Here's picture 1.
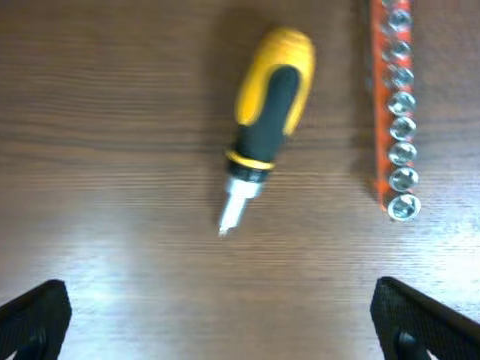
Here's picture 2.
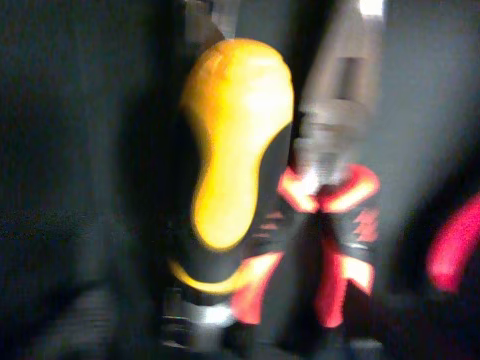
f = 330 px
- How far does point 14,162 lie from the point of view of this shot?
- 112 millimetres
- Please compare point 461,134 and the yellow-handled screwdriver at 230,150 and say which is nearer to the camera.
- the yellow-handled screwdriver at 230,150
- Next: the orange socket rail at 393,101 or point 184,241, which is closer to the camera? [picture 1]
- the orange socket rail at 393,101
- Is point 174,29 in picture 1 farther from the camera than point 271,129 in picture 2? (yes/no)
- yes
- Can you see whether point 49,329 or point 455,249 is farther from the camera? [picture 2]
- point 455,249
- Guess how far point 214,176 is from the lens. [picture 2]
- 84 millimetres
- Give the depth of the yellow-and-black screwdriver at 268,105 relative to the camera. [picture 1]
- 154 millimetres
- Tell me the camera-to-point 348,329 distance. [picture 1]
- 232 millimetres
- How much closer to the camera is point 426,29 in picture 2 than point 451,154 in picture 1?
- 93 millimetres
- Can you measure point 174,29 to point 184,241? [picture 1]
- 126 millimetres
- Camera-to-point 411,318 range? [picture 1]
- 79 millimetres
